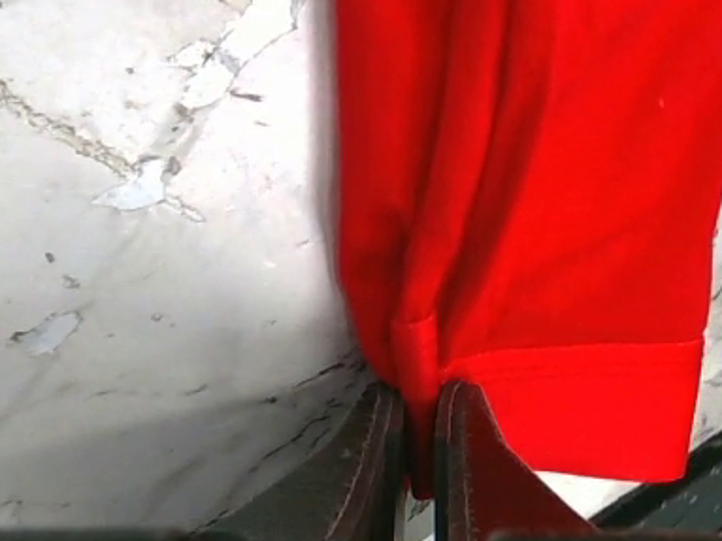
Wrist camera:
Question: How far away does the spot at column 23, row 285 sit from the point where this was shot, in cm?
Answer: ~11 centimetres

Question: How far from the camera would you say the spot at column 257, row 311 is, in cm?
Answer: ~13 centimetres

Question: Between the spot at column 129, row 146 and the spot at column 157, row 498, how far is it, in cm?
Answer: ~6 centimetres

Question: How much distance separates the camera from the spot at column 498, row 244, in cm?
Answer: ~13 centimetres

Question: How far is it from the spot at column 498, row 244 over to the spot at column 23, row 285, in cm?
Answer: ~7 centimetres

